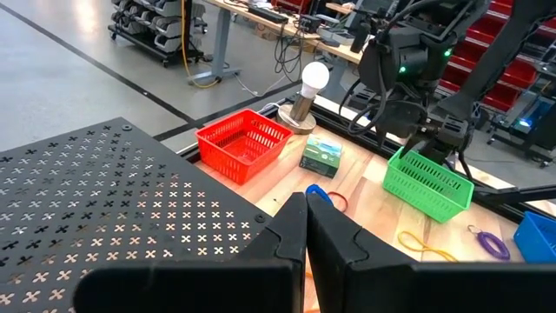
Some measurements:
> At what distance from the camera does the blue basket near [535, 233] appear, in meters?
~0.47 m
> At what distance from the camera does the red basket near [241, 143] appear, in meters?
~0.56 m
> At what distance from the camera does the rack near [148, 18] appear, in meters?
~2.68 m
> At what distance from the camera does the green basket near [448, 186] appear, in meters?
~0.57 m
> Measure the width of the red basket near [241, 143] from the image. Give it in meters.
~0.12 m
